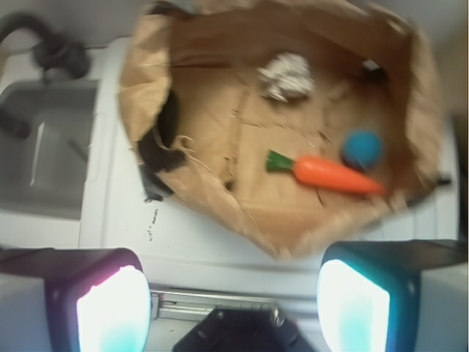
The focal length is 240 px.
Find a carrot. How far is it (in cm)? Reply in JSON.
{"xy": [316, 171], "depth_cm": 24.4}
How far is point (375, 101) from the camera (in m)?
0.257
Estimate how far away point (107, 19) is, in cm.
27.6
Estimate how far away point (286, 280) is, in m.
0.254
